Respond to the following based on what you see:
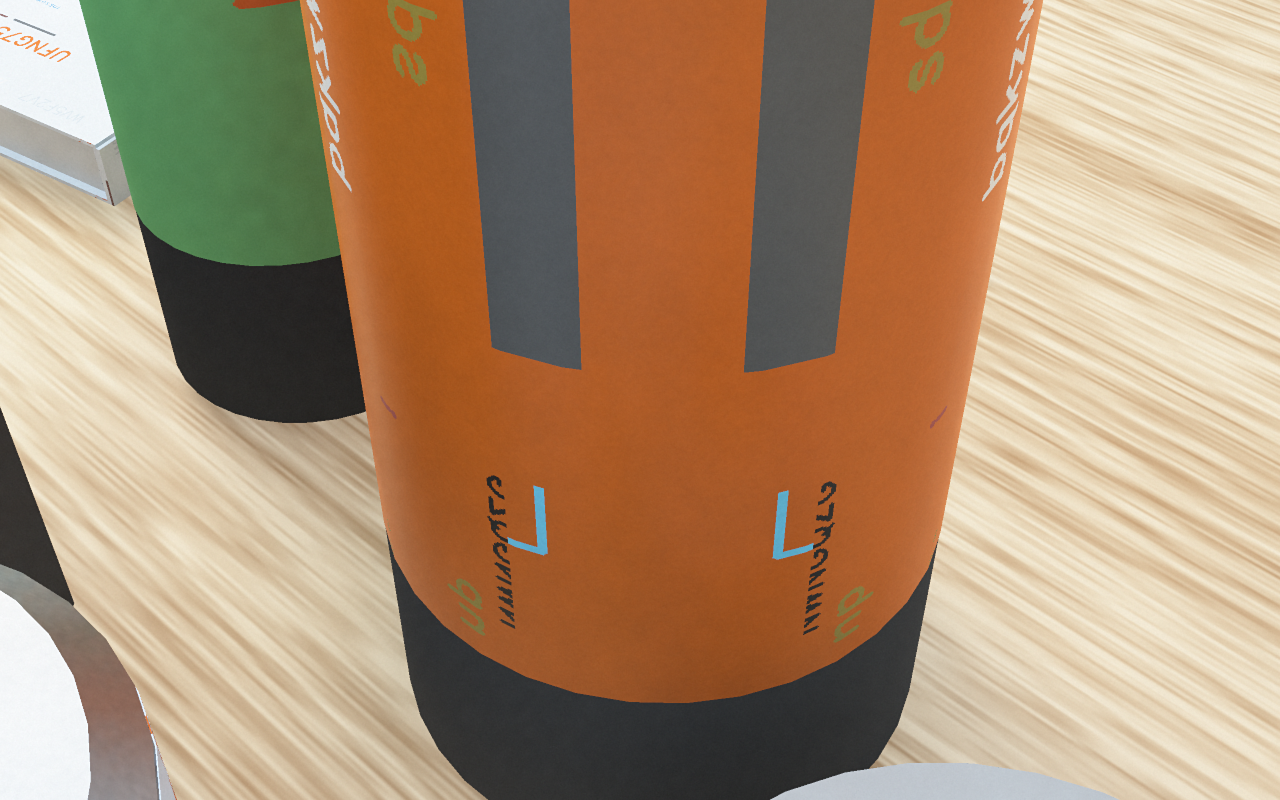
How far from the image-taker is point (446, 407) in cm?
19.7

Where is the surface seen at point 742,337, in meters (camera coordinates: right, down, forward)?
(0.011, -0.007, 0.177)

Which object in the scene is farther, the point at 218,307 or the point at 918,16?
the point at 218,307

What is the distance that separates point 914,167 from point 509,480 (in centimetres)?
6.3

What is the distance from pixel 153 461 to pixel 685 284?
17.4 cm

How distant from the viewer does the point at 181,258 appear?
298 millimetres

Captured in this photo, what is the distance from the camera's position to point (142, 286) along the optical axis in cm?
35.1

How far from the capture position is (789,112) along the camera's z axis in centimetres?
15.8

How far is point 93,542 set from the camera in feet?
0.975

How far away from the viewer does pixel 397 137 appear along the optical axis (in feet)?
0.565

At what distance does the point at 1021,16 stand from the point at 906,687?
0.419 ft

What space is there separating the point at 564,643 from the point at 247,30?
0.377ft

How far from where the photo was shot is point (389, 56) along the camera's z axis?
16.5 centimetres

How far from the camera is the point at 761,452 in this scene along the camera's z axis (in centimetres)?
19.1

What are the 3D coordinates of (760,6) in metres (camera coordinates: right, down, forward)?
(0.011, -0.036, 0.149)

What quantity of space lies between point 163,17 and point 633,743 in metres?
0.137

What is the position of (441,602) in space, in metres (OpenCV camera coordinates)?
(-0.028, 0.029, 0.229)

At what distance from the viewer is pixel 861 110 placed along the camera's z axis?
16.1 centimetres

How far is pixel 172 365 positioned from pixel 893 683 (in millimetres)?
167

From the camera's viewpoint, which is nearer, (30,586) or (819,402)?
(30,586)

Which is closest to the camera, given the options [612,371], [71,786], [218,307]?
[71,786]

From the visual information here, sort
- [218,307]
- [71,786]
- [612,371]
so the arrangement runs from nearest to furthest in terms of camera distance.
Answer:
1. [71,786]
2. [612,371]
3. [218,307]
